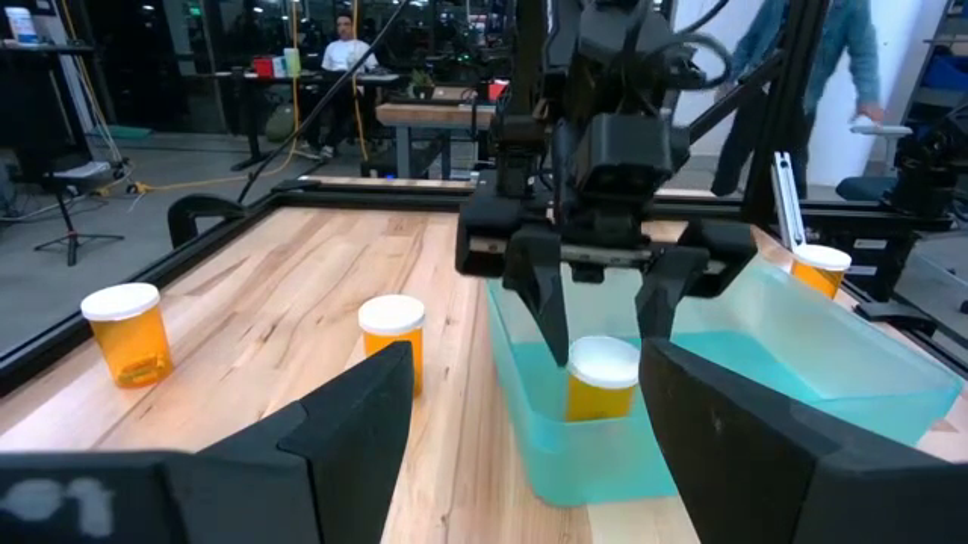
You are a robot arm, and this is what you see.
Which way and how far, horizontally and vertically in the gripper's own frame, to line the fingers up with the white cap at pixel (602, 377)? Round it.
Go 2 inches to the right and 3 inches down.

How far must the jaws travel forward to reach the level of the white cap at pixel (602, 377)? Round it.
5 inches along the approach axis.

